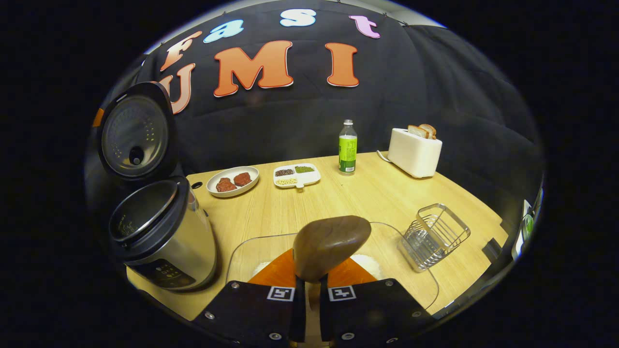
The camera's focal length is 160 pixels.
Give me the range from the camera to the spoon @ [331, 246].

7.2 centimeters.

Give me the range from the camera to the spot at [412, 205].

36.1 centimeters.

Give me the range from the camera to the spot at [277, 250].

27.3 centimeters.

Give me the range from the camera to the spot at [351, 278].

8.1 centimeters.

